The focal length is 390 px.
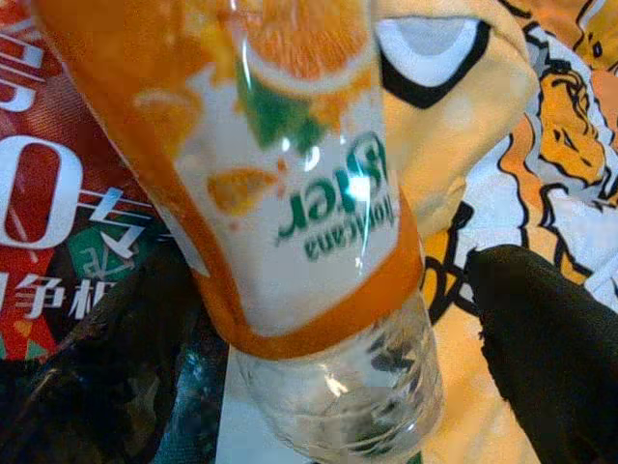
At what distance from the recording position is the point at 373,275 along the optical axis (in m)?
0.077

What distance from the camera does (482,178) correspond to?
0.202 meters

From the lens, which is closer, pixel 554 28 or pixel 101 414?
pixel 101 414

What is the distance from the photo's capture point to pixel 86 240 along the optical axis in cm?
8.4

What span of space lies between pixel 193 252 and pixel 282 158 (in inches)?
0.91

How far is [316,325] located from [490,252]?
0.049 metres

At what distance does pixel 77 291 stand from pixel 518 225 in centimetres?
20.8

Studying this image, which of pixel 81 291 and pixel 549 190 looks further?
pixel 549 190

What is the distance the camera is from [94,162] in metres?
0.084

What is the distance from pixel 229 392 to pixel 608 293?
0.266m

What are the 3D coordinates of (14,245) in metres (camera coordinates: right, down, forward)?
(-0.058, 0.003, 0.076)

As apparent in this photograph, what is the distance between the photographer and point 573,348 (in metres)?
0.064

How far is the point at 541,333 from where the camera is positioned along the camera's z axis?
0.236 feet

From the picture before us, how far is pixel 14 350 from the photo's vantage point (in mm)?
77

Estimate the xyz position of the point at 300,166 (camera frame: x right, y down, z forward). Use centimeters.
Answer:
(-0.1, -1.0, 6.4)

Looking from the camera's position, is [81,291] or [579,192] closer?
[81,291]

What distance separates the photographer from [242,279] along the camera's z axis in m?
0.067

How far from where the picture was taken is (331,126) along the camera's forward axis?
66 millimetres

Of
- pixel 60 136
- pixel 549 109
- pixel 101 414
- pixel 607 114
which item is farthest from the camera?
pixel 607 114

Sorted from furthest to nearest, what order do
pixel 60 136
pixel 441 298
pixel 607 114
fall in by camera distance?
pixel 607 114 → pixel 441 298 → pixel 60 136

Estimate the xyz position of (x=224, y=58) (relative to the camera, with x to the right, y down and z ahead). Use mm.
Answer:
(-12, -25, 56)

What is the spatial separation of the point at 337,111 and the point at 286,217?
2.0 cm
